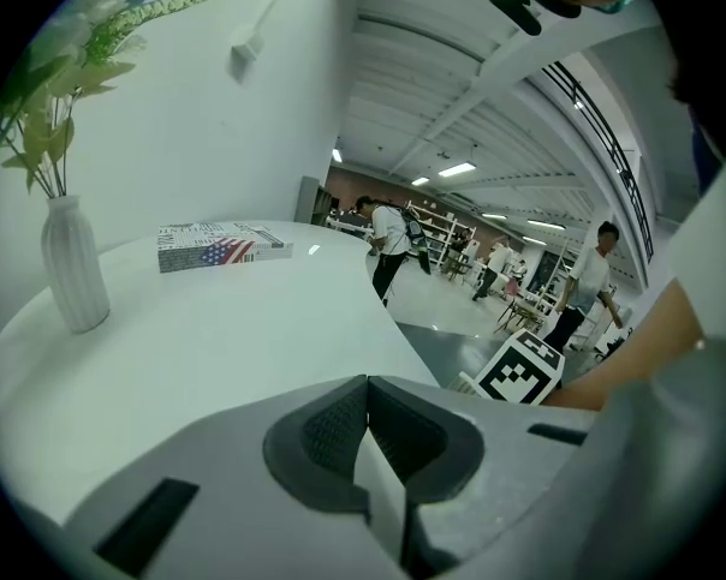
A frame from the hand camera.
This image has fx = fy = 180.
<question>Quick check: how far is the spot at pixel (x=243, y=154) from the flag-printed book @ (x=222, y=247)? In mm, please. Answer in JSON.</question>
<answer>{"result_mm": 525}</answer>
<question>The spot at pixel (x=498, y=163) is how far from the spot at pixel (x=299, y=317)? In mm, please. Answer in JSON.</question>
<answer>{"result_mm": 4038}</answer>
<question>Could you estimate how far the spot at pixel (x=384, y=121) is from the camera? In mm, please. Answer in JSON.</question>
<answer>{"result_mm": 2409}</answer>
